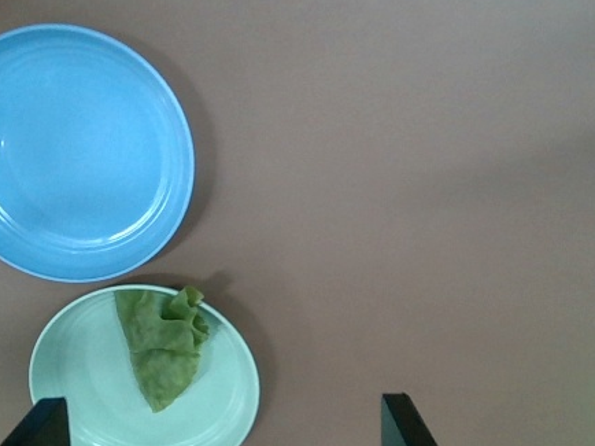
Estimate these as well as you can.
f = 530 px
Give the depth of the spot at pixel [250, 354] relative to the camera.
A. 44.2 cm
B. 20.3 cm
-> A.
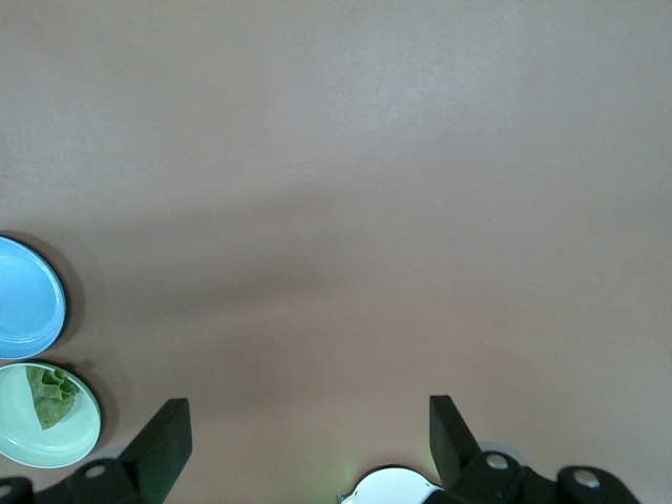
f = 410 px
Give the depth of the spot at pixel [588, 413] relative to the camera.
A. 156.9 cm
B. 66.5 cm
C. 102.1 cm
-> B.
